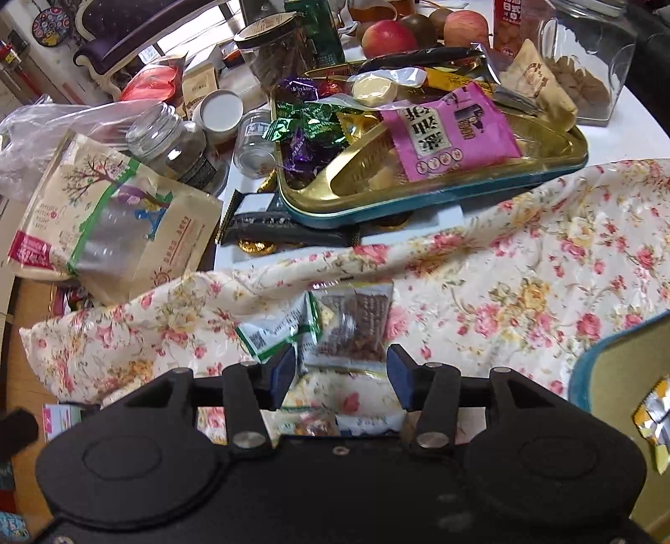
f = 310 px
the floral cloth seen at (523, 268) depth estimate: 222 mm.
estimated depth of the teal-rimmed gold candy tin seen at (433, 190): 216 mm.
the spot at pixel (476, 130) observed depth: 215 mm.
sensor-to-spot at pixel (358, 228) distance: 244 mm.
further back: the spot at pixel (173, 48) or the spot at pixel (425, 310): The spot at pixel (173, 48).
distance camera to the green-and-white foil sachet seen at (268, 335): 216 mm.
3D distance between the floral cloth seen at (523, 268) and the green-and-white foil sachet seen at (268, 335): 204 mm.
